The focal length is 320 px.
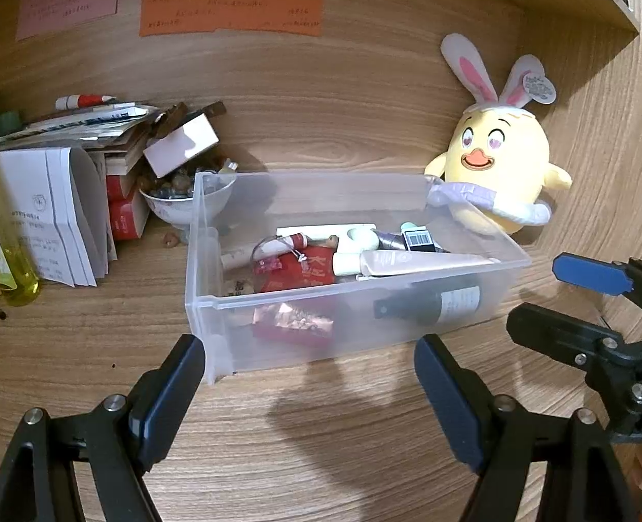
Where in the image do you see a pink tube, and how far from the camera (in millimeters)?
[418,261], 257 millimeters

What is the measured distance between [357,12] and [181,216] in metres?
0.310

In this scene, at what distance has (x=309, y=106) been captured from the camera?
13.86 inches

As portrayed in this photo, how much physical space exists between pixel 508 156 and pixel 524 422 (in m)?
0.341

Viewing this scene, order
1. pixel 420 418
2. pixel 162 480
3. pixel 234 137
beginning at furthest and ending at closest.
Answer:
1. pixel 234 137
2. pixel 420 418
3. pixel 162 480

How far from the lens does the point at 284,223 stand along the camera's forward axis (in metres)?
0.316

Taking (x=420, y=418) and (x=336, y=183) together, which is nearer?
(x=420, y=418)

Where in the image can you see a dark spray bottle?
(439, 306)

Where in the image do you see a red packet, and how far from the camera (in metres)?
(304,273), 0.274 metres

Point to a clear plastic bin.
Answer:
(474, 282)

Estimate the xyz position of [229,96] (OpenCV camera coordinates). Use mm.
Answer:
(-104, -190, 317)

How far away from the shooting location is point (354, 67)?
33.3 cm

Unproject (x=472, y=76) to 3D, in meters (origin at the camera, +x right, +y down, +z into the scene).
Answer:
(0.206, -0.246, 0.336)

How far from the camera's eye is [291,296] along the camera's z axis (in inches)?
6.28

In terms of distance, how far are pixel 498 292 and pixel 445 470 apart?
149 millimetres

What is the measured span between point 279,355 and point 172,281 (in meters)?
0.130

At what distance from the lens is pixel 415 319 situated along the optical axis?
0.217m

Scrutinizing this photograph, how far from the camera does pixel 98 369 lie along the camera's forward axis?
17.6 centimetres

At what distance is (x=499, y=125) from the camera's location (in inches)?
12.29

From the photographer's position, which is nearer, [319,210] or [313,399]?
[313,399]

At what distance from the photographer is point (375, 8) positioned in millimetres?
288
